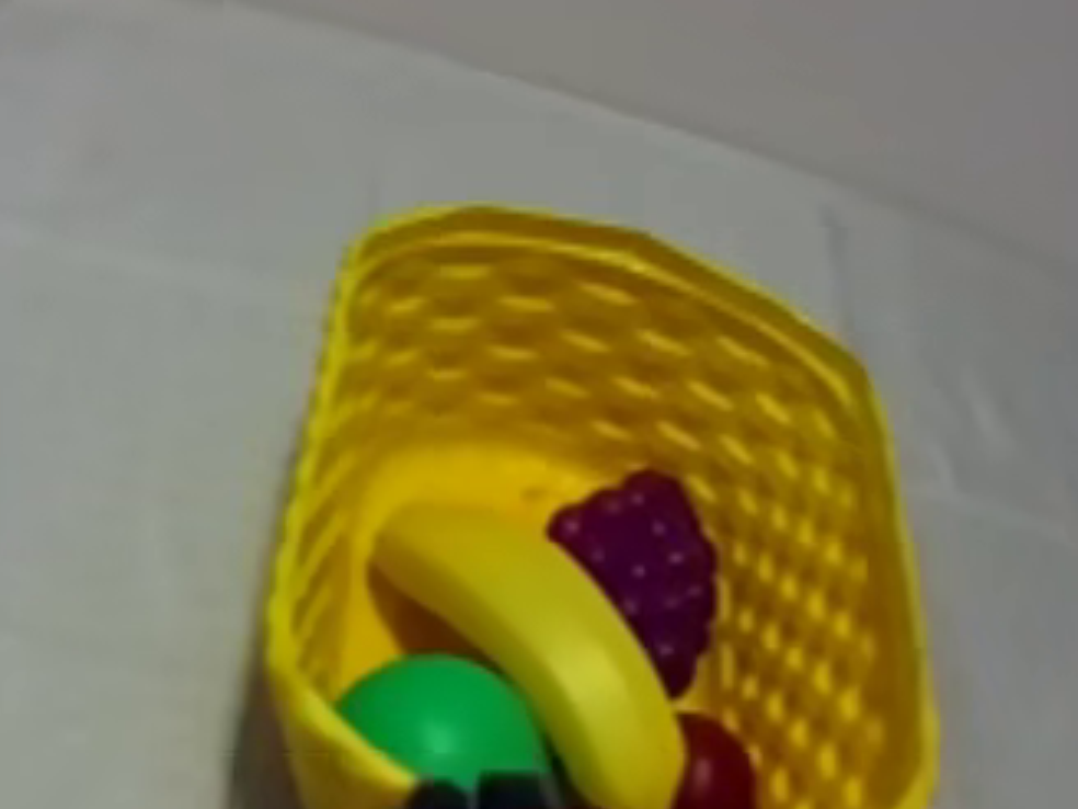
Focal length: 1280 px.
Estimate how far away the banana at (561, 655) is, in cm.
34.8
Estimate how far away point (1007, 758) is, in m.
0.458
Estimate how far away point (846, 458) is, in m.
0.409
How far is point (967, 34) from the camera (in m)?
0.597
